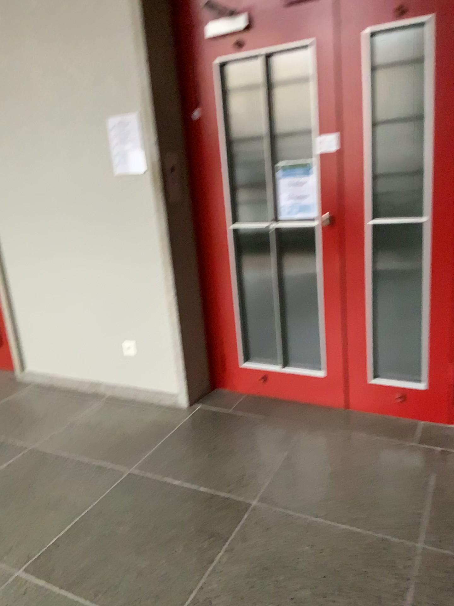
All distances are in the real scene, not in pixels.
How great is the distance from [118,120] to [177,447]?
1798mm

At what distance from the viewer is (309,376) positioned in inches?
115

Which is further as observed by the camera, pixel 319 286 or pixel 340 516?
pixel 319 286

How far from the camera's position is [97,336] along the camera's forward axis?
10.8 feet

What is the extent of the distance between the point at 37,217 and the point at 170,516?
6.81 feet

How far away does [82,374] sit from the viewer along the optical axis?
3443mm

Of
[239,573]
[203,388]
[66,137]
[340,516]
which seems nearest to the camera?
[239,573]

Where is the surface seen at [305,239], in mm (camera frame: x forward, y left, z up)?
(2721, -429, 310)

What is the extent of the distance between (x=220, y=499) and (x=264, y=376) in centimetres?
99

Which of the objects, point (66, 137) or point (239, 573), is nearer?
point (239, 573)

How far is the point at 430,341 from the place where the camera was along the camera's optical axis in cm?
255

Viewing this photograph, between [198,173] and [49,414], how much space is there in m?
1.75

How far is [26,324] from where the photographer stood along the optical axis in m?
3.58

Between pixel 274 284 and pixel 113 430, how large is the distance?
125 centimetres

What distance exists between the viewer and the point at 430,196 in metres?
2.33

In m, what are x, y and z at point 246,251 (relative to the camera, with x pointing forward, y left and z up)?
(2.94, -0.12, 0.27)

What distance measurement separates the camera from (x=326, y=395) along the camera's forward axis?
2.90m

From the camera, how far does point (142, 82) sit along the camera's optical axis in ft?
8.66

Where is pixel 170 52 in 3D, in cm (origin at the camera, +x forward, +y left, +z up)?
(273, 30, 133)

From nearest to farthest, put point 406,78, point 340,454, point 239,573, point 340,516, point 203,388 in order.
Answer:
point 239,573 → point 340,516 → point 340,454 → point 203,388 → point 406,78

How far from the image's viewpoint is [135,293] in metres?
3.05

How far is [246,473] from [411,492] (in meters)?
0.73

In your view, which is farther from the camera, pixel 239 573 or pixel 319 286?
pixel 319 286
